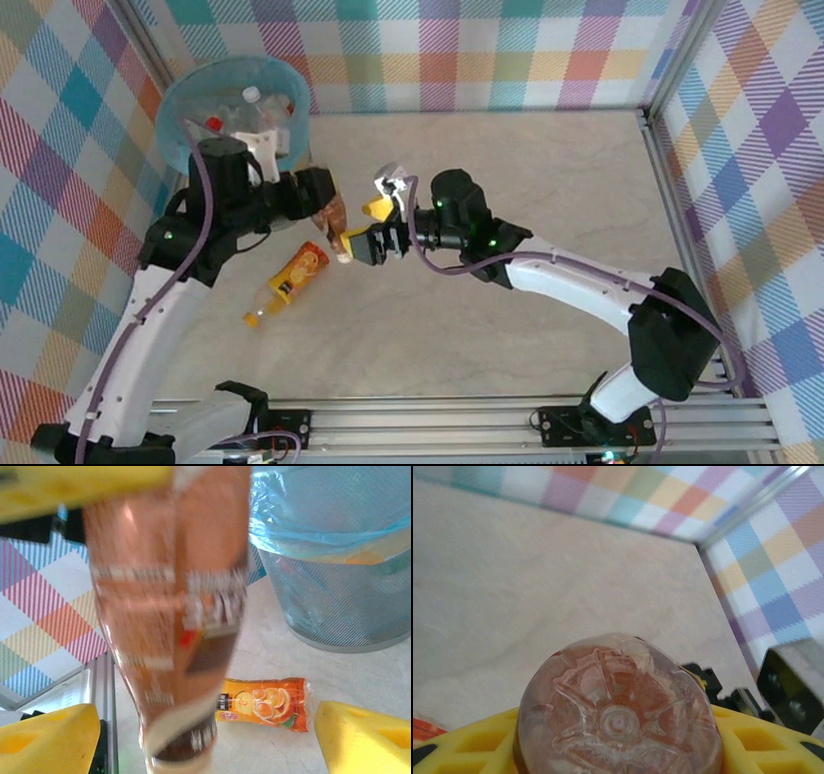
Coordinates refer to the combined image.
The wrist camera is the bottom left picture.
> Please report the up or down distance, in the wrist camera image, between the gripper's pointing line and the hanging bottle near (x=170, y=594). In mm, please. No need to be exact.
It's 47 millimetres up.
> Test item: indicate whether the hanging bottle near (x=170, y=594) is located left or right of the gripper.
That's left.
